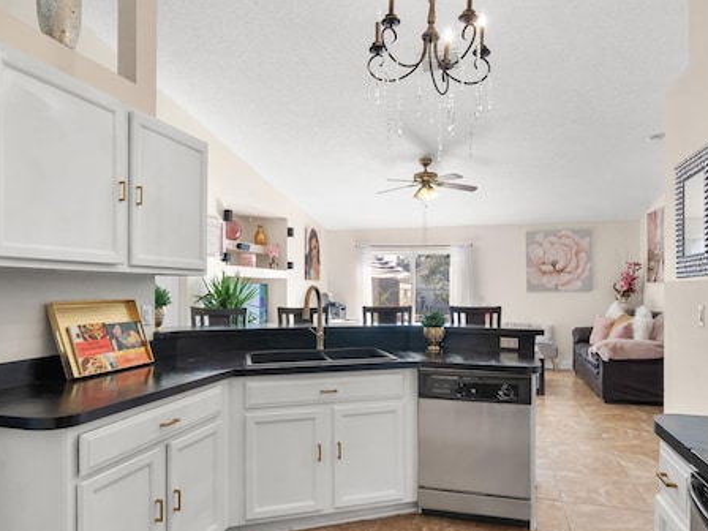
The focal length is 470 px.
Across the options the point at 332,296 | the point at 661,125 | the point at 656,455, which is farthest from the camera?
the point at 332,296

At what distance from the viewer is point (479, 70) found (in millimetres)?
3670

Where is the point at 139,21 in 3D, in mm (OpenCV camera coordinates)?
(-1104, -1260, 2533)

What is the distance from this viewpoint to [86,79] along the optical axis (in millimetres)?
2176

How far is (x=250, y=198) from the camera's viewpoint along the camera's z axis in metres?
5.59

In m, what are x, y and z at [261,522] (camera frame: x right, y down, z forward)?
(-0.46, 1.29, 2.31)

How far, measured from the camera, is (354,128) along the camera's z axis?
15.2ft

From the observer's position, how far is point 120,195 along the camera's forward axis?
6.59 feet

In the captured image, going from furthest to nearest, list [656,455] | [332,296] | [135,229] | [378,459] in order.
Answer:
[332,296], [656,455], [378,459], [135,229]

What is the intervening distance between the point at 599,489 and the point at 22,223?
3266mm

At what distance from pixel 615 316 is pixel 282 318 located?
435 centimetres

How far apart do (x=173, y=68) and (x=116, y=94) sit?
1.74 m

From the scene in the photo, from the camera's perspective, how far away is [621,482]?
2.88 metres

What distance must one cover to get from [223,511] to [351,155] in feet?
12.7

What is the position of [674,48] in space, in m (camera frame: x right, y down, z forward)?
(2.18, -1.48, 3.16)

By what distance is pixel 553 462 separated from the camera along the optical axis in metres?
3.25

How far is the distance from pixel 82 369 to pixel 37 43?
1.34 meters

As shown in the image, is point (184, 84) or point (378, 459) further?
point (184, 84)

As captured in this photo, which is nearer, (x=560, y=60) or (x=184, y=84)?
(x=560, y=60)

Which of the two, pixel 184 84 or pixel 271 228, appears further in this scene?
pixel 271 228

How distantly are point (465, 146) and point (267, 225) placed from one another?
9.46 feet

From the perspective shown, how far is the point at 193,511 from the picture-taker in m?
2.00

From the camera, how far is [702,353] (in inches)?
91.0
